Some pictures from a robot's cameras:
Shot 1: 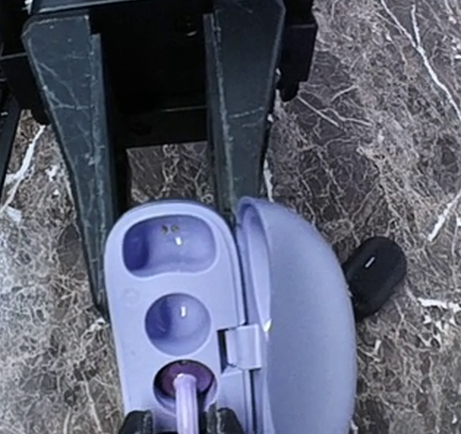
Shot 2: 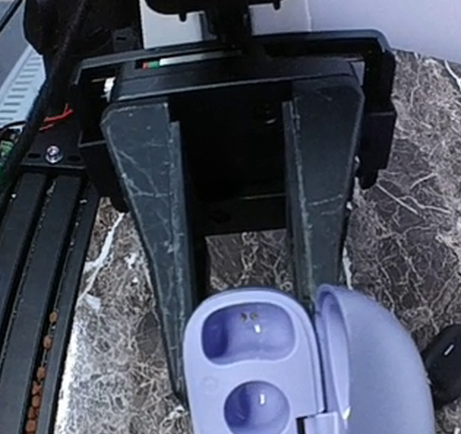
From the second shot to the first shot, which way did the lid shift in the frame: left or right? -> left
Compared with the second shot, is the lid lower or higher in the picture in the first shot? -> higher
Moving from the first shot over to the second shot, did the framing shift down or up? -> up
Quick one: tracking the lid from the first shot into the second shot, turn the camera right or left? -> right
